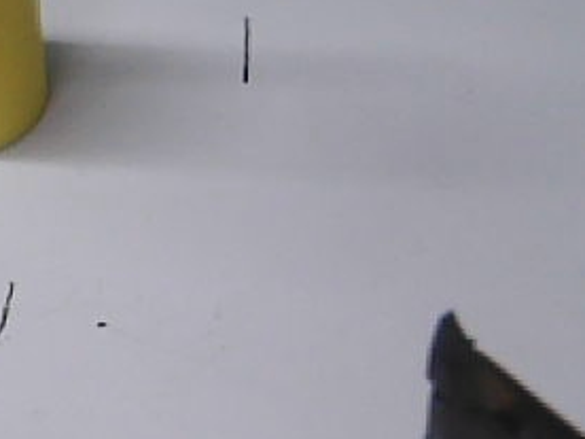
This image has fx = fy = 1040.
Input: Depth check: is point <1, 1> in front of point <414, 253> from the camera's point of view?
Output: yes
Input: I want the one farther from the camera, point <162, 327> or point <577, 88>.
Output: point <577, 88>
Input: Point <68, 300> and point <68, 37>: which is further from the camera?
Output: point <68, 37>
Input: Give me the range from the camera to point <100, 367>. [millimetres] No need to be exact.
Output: 358 millimetres
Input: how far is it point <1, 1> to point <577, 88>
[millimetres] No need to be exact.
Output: 248 millimetres
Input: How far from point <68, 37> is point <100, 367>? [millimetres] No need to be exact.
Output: 155 millimetres
